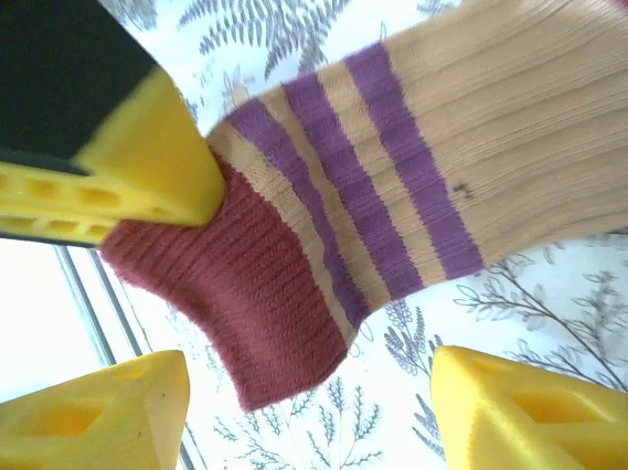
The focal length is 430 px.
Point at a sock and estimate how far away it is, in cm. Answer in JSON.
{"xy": [486, 134], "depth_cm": 13.4}
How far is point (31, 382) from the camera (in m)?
0.350
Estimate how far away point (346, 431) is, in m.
0.186
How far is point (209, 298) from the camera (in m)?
0.119
